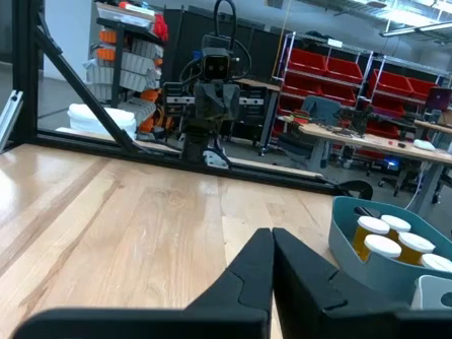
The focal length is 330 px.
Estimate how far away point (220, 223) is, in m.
0.535
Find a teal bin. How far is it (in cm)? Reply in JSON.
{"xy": [385, 274], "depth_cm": 37.0}
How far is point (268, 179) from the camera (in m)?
0.783
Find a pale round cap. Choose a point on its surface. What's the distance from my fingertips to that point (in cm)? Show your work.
Where the fingertips would meet: pixel (269, 240), depth ≈ 10.9 cm
Pale round cap: pixel (379, 244), depth ≈ 42.1 cm
Ahead = object depth − fingertip depth = 42.1 − 10.9 = 31.2 cm
Right of the fingertips ≈ 17.2 cm
Down from the fingertips ≈ 5.8 cm
Total distance = √(ahead² + right² + down²) = √(31.2² + 17.2² + 5.8²) = 36.1 cm
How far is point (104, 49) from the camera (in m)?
2.518
